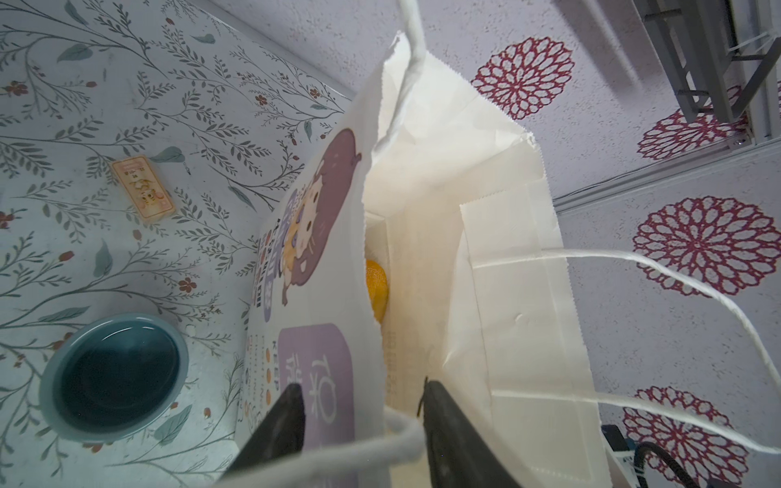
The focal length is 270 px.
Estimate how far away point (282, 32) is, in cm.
41.8
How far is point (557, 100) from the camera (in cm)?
51.6
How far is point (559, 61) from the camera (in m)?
0.45
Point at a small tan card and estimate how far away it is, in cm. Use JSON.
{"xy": [136, 175], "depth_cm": 26.4}
